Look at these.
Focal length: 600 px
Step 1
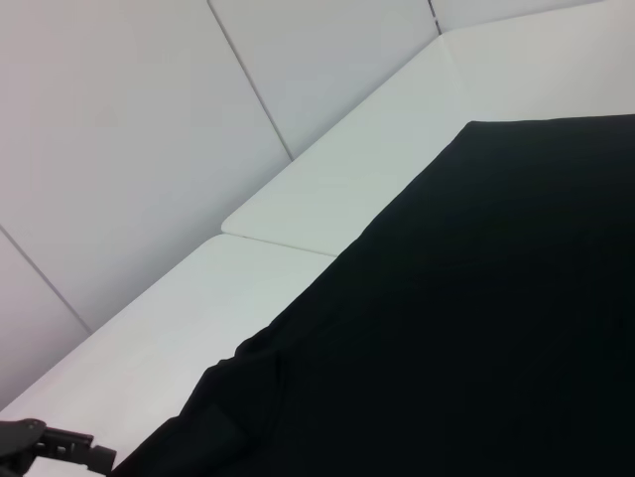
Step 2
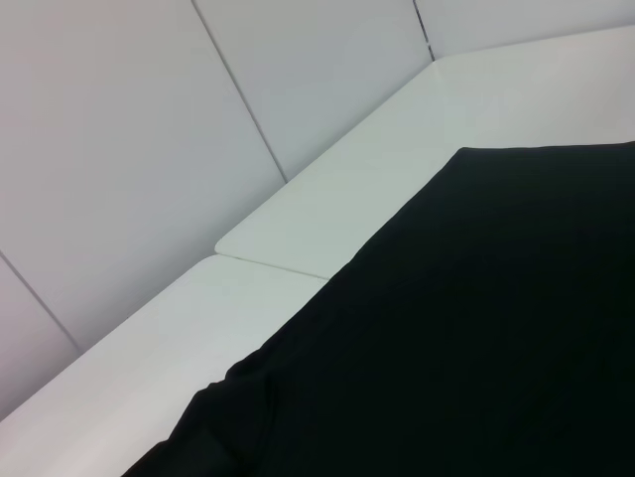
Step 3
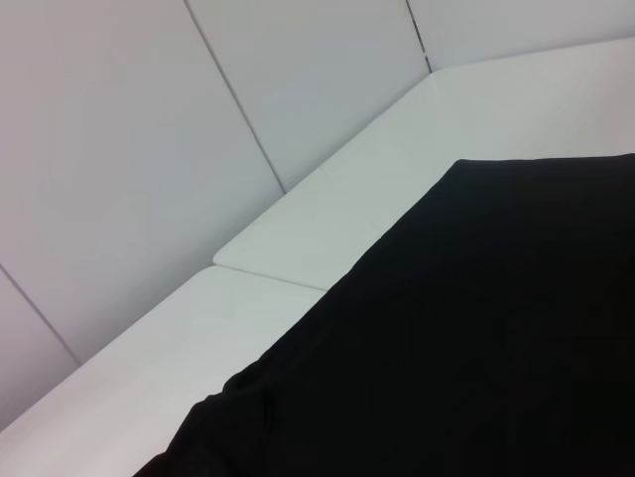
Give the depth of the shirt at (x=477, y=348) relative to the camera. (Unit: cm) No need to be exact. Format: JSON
{"value_cm": 48}
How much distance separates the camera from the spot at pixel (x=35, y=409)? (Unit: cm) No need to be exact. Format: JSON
{"value_cm": 72}
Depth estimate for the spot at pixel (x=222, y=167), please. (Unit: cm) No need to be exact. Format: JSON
{"value_cm": 89}
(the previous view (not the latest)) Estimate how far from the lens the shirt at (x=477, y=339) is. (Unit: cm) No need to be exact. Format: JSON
{"value_cm": 48}
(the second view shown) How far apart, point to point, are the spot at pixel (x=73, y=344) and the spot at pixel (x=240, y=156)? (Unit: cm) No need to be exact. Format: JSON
{"value_cm": 35}
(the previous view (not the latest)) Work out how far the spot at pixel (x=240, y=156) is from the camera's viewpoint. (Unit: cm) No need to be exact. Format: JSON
{"value_cm": 90}
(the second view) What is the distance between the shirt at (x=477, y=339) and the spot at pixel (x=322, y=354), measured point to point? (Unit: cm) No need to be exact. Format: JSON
{"value_cm": 14}
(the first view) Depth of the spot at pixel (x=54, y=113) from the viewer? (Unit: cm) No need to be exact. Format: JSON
{"value_cm": 74}
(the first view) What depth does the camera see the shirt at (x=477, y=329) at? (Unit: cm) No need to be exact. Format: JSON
{"value_cm": 46}
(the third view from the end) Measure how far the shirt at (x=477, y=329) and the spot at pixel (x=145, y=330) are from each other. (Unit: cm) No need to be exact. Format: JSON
{"value_cm": 41}
